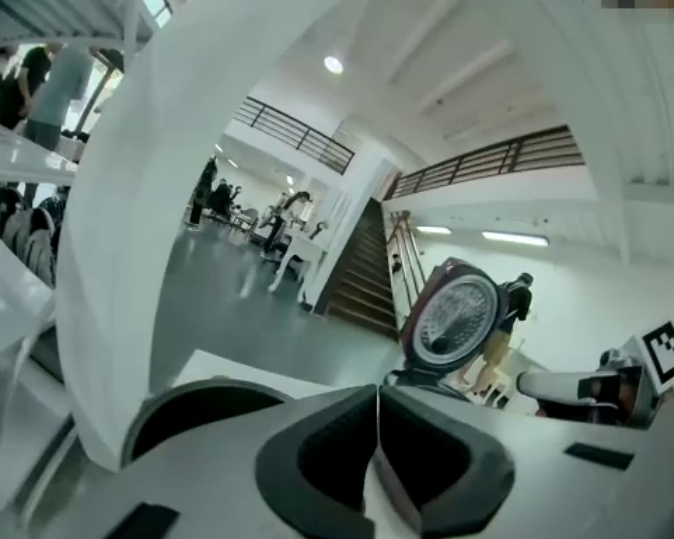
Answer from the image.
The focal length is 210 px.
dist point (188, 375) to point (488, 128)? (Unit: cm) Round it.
614

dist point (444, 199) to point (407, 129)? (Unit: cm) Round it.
334

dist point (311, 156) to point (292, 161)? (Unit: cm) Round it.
54

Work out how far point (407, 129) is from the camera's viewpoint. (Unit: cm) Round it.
524

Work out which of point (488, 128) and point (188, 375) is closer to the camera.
point (188, 375)

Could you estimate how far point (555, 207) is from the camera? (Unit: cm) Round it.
159

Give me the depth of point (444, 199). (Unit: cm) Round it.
337

